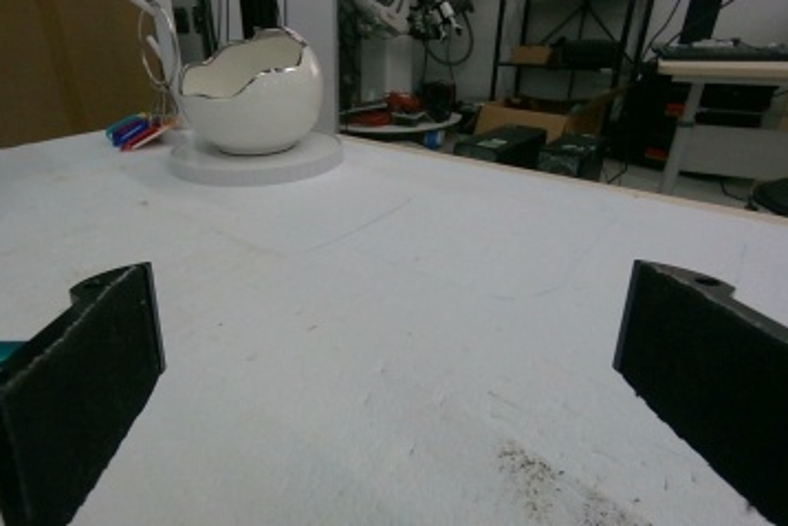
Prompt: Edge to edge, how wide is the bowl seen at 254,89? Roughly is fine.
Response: 13 cm wide.

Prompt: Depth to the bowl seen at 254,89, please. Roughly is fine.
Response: Approximately 39 cm.

